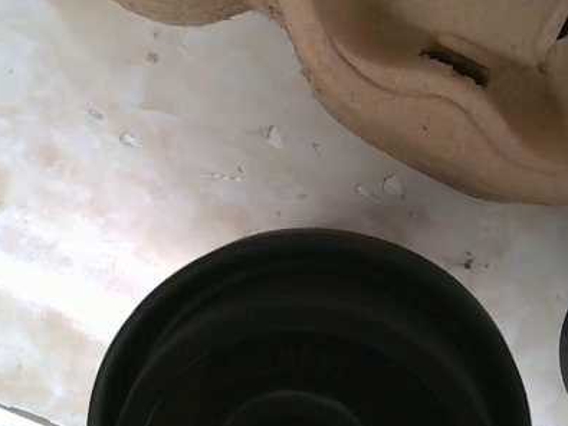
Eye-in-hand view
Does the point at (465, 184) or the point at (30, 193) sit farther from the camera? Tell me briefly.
The point at (30, 193).

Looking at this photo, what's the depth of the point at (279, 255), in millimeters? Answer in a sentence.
It's about 115 mm away.

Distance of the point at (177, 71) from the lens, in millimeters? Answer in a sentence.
It's about 216 mm away.

